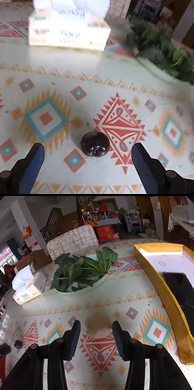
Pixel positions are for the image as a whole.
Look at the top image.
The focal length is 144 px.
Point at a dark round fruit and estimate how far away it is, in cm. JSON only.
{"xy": [94, 143], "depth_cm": 13.2}
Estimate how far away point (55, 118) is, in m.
0.162
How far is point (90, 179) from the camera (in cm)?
13.2
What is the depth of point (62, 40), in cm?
22.4
